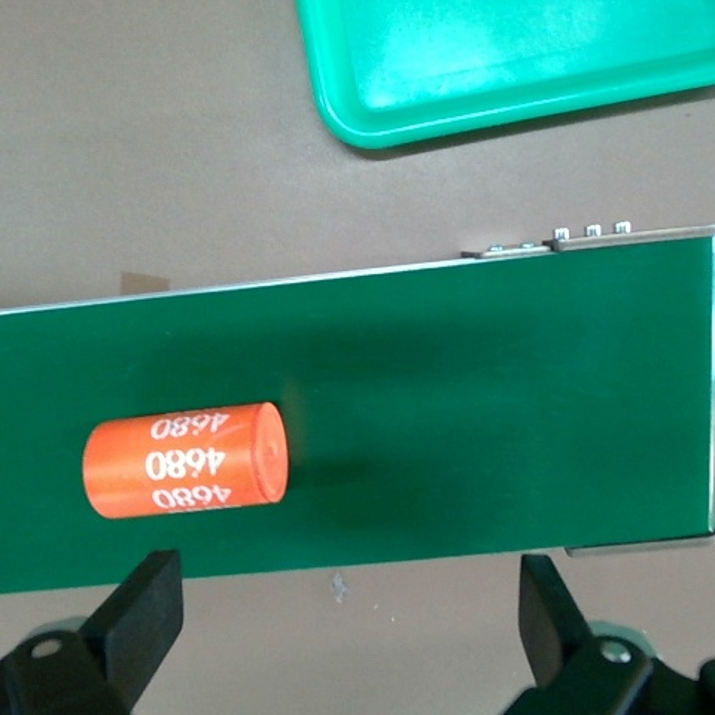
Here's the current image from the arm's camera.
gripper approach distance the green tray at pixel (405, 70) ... 17 centimeters.
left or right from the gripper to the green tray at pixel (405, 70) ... Right.
